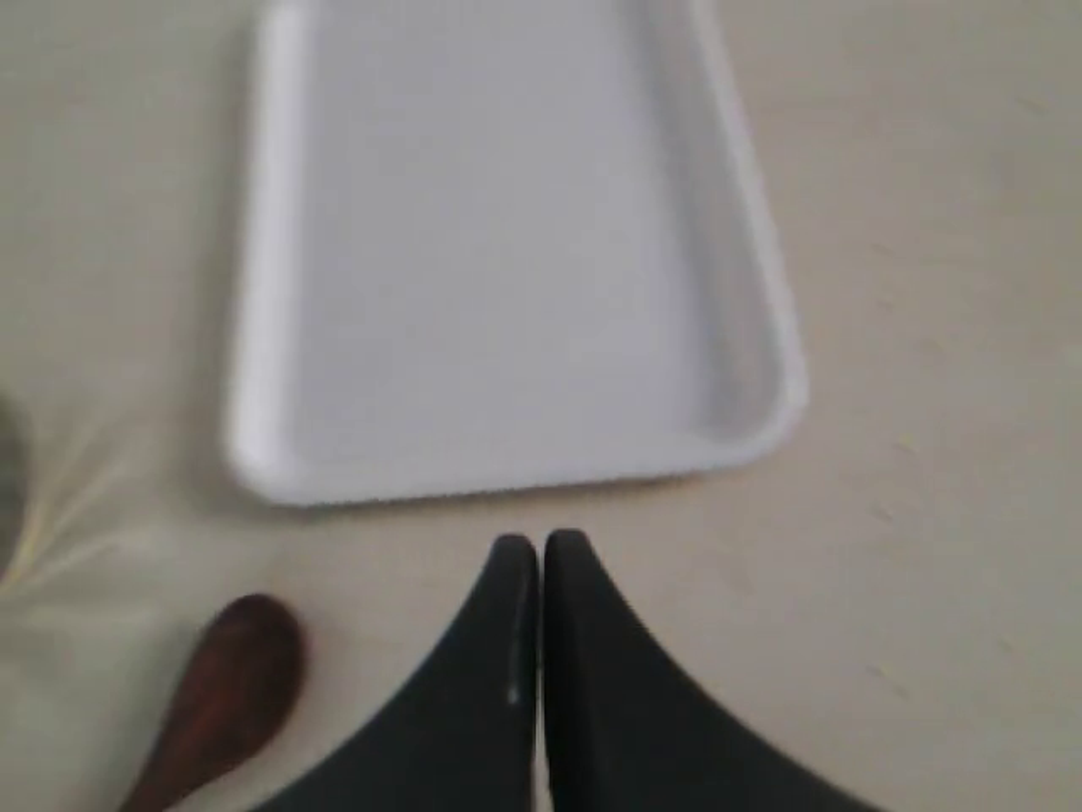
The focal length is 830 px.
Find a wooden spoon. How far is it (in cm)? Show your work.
Pixel: (239, 692)
Edge pixels: (174, 694), (270, 739)
Span in pixels = sqrt((270 - 174)^2 + (739 - 694)^2) = 106 px
Actual span ≈ 3.2 cm
Distance from the camera = focal length * actual span / span in pixels = 830 * 3.2 / 106 = 25.1 cm
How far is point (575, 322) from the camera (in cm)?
29.0
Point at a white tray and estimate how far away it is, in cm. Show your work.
Pixel: (513, 279)
Edge pixels: (247, 252), (778, 252)
Span in pixels = 778 - 247 = 531 px
Actual span ≈ 20.1 cm
Distance from the camera = focal length * actual span / span in pixels = 830 * 20.1 / 531 = 31.4 cm
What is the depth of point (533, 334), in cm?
29.2
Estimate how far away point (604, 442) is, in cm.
26.7
